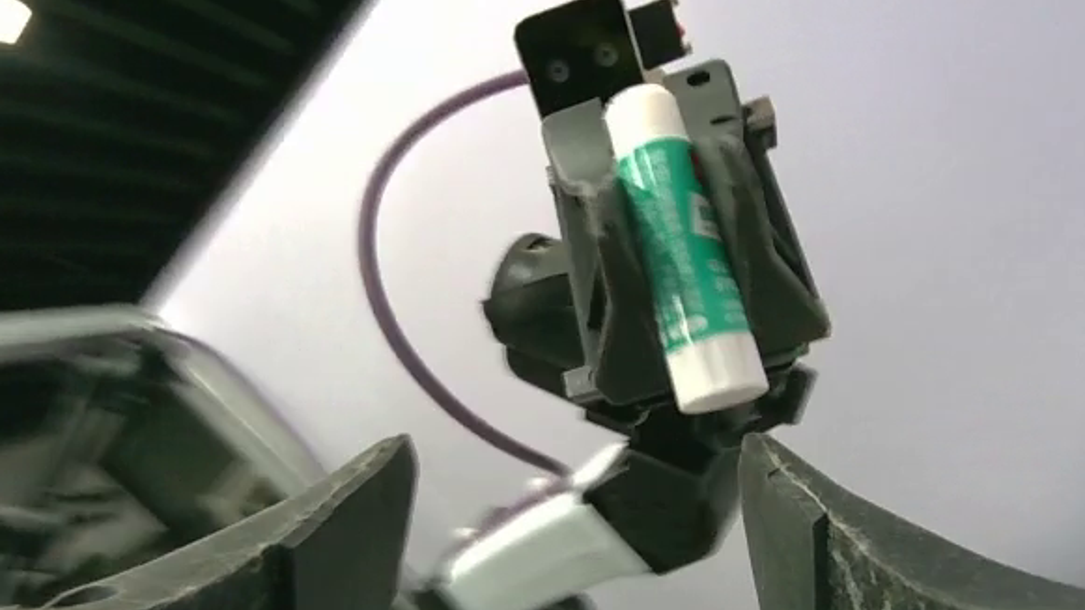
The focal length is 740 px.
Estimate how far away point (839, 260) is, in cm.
70.6
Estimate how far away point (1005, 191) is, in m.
0.669
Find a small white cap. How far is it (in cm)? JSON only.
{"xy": [645, 112], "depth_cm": 16.7}
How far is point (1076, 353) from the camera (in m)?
0.674
